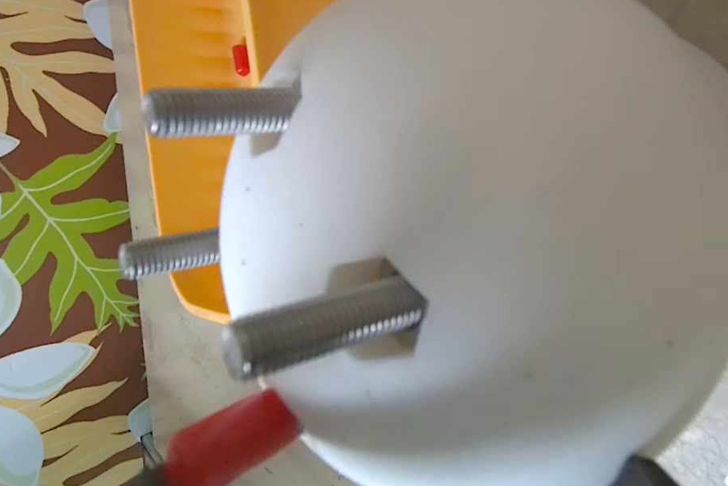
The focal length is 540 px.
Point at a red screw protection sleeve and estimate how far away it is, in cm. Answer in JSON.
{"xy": [228, 441], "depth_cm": 9.7}
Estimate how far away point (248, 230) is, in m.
0.102
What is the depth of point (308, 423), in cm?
10.0
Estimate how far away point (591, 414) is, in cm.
8.2
